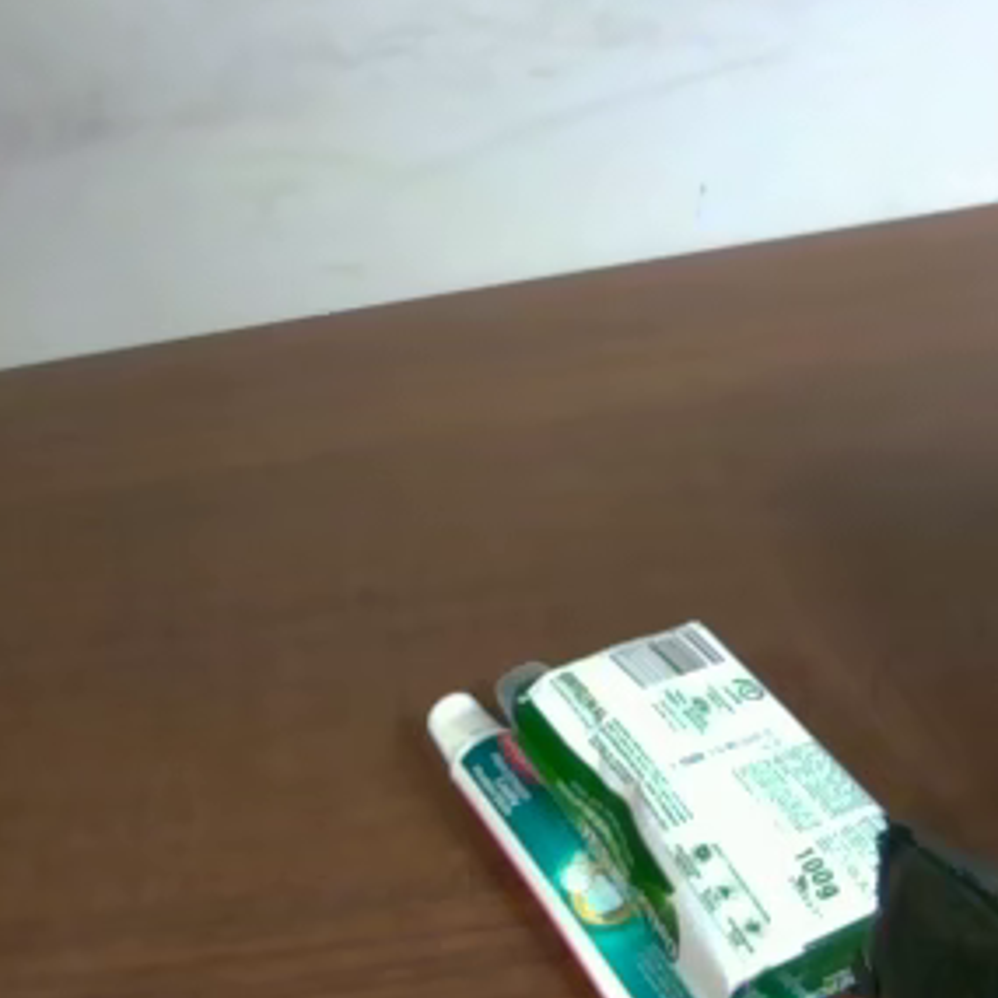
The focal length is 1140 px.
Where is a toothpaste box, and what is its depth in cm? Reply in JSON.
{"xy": [716, 800], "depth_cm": 24.5}
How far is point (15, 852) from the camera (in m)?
0.334
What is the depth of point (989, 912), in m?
0.079
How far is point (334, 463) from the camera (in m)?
0.490
